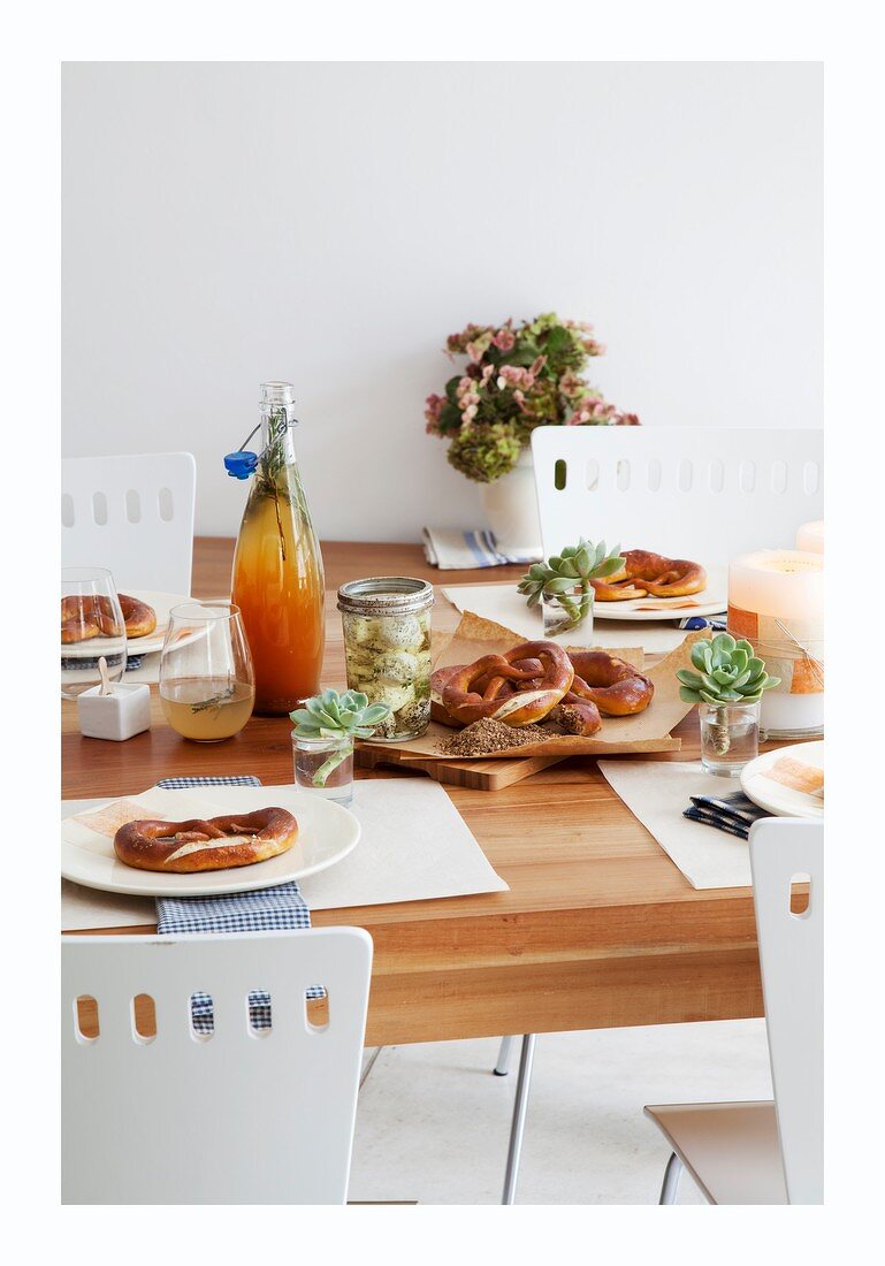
I need the length of the pillar candle at 783,631. -> About 0.18m
Between the white round plate at 290,864 and the pillar candle at 783,631, which is at greater depth? -> The pillar candle
What gripper opening do I need for the blue gingham napkin at 233,915? -> About 0.11m
which one closer to camera, the glass bottle with swing top at 279,565 or the white placemat at 366,877? -> The white placemat
What's the physical length of the white round plate at 290,864? -> About 0.24m
depth of the blue gingham napkin at 233,915 -> About 1.54m
